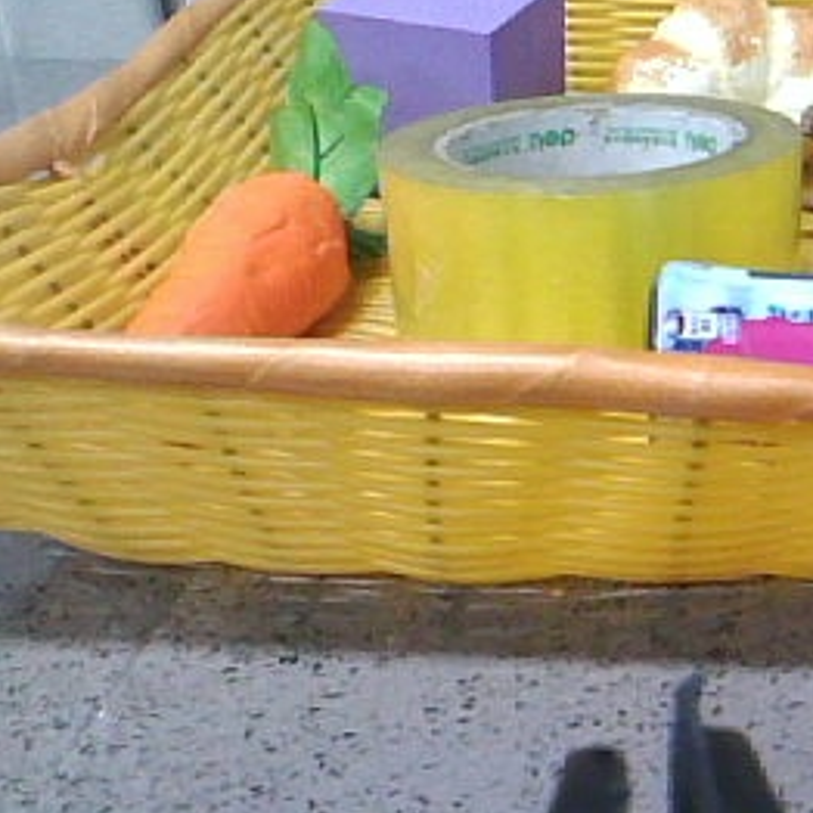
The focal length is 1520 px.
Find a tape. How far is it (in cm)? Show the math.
Position in the image: (588, 212)
Edges: (390, 215), (800, 227)
Span in pixels = sqrt((800 - 390)^2 + (227 - 215)^2) = 410 px
True span ≈ 10.2 cm
Depth = focal length * true span / span in pixels = 1520 * 10.2 / 410 = 37.8 cm
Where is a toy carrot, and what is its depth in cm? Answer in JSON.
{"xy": [249, 259], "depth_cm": 37.9}
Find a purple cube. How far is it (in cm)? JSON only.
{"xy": [445, 38], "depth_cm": 46.6}
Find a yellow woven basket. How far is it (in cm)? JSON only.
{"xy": [550, 463], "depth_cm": 26.2}
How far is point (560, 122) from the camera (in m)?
0.44
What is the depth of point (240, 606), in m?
0.30
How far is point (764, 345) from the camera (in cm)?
29.7
